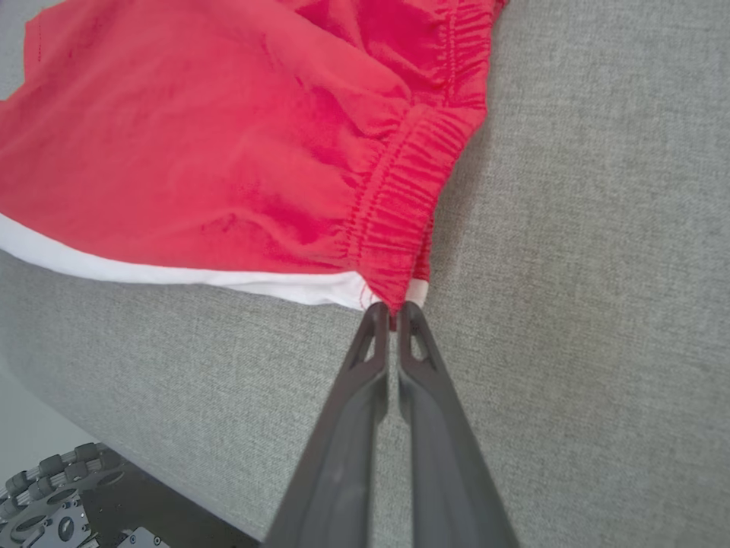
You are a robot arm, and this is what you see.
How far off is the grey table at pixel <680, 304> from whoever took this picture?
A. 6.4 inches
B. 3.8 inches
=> B
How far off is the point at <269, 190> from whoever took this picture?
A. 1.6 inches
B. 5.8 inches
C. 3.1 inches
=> B
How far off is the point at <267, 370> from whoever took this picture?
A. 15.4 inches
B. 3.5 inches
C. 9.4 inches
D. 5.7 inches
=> D
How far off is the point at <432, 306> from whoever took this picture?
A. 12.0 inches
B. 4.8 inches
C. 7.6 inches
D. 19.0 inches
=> B
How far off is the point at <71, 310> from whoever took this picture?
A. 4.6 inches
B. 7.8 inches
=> B
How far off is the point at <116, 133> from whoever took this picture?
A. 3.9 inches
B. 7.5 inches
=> B
